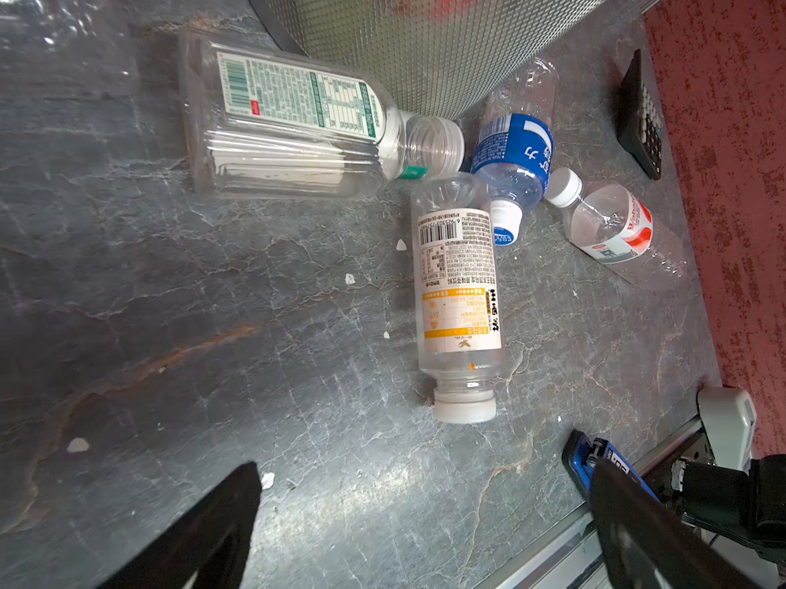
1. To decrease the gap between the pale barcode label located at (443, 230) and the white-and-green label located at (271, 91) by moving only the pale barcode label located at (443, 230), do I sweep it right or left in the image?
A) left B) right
A
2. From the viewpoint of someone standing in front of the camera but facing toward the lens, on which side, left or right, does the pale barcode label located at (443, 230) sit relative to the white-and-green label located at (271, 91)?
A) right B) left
B
